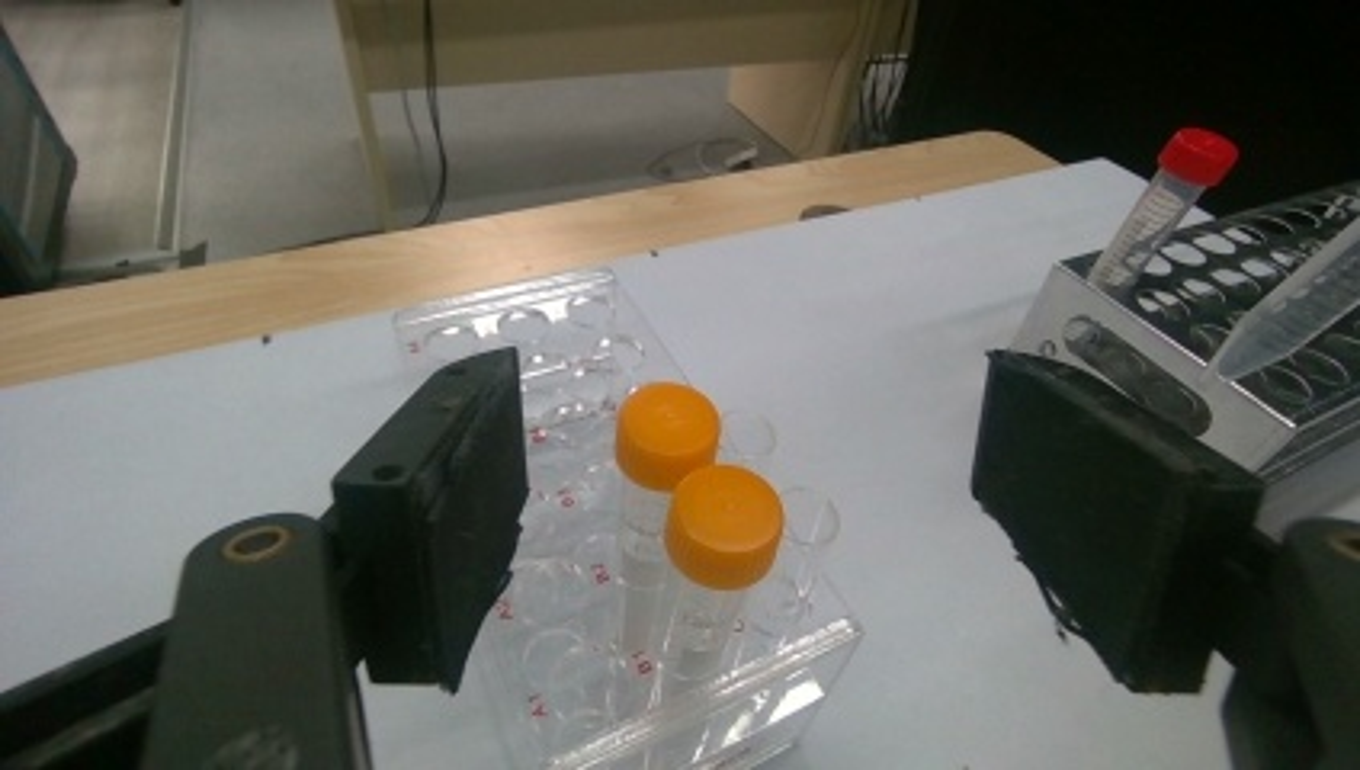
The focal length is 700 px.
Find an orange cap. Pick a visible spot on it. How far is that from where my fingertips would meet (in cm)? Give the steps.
Where the fingertips would meet: at (741, 397), depth ≈ 11.2 cm
Orange cap: at (723, 521), depth ≈ 12.2 cm
Forward = object depth − fingertip depth = 12.2 − 11.2 = 1.0 cm
Right of the fingertips ≈ -0.2 cm
Down from the fingertips ≈ 2.2 cm
Distance = √(forward² + right² + down²) = √(1.0² + (-0.2)² + 2.2²) = 2.4 cm
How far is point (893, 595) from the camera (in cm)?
25.2
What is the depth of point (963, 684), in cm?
23.0
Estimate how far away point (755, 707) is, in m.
0.161
